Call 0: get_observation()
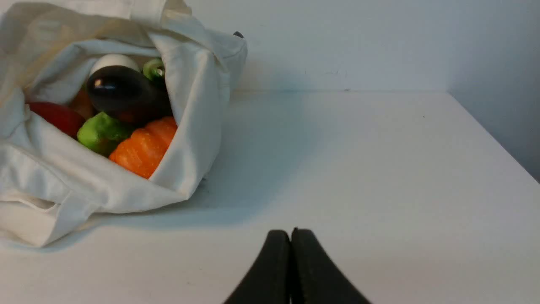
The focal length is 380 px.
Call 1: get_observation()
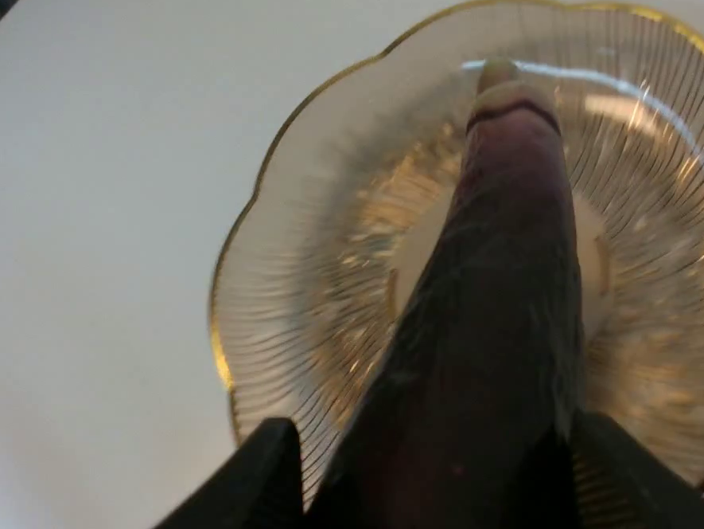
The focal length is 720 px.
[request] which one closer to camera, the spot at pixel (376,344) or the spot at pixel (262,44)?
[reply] the spot at pixel (376,344)
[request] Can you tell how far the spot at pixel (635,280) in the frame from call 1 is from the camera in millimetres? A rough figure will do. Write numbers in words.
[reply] two hundred sixty-nine millimetres
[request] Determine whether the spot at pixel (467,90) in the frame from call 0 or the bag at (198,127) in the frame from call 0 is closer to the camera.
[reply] the bag at (198,127) in the frame from call 0
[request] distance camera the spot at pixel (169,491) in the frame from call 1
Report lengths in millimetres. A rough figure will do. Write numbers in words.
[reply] three hundred eight millimetres
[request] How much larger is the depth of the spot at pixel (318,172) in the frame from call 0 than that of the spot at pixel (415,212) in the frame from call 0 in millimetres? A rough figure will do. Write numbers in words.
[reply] fifty-three millimetres
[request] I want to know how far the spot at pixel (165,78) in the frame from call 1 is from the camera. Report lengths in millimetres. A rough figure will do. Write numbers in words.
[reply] four hundred thirteen millimetres
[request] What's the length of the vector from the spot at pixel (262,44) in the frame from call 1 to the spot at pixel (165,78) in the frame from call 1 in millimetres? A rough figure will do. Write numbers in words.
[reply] sixty millimetres
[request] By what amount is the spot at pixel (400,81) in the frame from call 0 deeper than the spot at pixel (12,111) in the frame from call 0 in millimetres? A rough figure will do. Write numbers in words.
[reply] two hundred ninety-one millimetres
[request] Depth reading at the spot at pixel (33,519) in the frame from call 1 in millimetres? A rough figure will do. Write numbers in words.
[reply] three hundred thirty-one millimetres
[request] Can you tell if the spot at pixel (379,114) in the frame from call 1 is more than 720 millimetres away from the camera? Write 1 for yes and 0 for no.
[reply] 0
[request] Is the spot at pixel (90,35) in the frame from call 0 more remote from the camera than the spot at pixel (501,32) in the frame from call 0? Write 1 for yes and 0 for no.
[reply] 0
